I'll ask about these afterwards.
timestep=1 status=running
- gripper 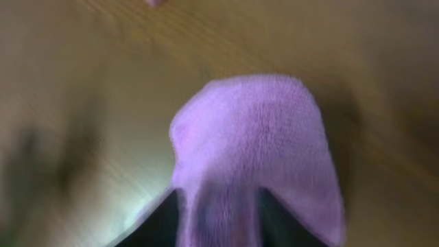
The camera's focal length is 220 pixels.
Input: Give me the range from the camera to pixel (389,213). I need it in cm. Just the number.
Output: 22.9
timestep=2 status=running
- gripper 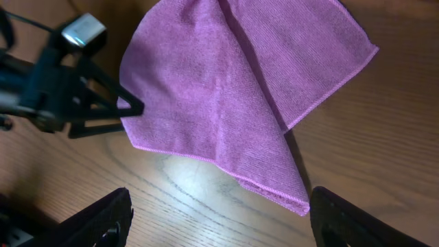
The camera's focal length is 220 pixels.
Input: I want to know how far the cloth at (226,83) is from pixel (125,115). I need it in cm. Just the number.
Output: 11.9
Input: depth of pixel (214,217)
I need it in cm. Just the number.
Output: 27.5
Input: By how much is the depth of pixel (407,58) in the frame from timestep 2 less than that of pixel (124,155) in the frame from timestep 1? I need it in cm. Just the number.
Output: 8.0
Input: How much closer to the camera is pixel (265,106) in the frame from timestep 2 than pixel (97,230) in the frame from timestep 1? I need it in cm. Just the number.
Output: 4.1
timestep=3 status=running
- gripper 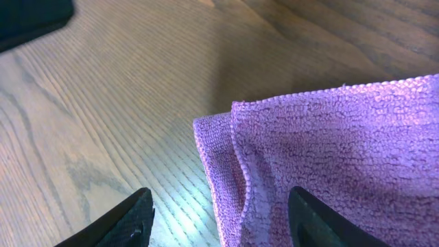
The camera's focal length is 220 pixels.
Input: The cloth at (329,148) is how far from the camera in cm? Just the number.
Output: 11.5
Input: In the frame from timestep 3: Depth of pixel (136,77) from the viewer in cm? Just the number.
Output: 22.6
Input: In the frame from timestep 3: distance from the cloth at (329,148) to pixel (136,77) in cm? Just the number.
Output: 18.9
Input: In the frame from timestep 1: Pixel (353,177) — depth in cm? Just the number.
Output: 24.3
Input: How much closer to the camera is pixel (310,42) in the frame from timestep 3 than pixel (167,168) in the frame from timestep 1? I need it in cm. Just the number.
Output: 11.7
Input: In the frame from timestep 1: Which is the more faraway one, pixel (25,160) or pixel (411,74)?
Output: pixel (25,160)
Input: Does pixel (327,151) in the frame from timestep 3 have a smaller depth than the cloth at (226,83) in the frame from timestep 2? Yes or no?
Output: yes
